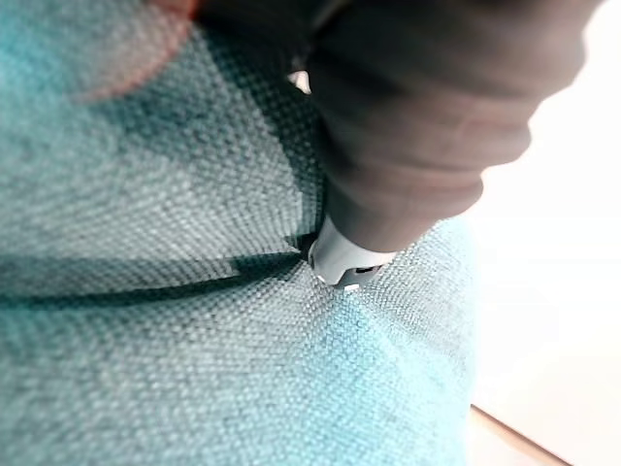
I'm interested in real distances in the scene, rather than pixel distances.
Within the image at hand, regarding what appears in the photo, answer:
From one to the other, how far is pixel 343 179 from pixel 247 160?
23mm

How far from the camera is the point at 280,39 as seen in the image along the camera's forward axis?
60 millimetres

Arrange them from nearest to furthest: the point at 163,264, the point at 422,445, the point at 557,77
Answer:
the point at 557,77, the point at 163,264, the point at 422,445

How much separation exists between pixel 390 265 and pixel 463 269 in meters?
0.039

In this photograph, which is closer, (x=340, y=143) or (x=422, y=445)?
(x=340, y=143)

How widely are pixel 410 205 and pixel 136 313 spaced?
6.8 cm

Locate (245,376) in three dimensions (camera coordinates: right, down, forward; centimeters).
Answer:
(-1.9, 3.6, 7.8)

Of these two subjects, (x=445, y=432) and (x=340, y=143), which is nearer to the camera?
(x=340, y=143)

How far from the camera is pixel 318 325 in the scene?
9.6 cm

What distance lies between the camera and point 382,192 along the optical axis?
6.8cm

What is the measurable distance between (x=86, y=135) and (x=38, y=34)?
0.055 ft

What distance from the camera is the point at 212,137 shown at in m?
0.066

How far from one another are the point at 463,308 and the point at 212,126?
12.2 centimetres

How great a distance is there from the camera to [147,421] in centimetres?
6.2

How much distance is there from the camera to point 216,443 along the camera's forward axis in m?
0.069

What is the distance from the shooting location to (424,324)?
12.3 centimetres

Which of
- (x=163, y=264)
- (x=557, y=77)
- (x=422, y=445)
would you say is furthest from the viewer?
(x=422, y=445)

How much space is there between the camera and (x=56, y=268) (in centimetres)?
6.1

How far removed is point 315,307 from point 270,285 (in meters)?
0.019

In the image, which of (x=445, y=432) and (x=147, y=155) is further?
(x=445, y=432)

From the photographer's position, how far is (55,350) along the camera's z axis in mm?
58

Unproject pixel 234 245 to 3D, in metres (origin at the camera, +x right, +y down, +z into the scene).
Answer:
(-0.022, 0.001, 0.078)

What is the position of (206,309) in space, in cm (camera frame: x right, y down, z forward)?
(-2.8, 1.8, 7.5)
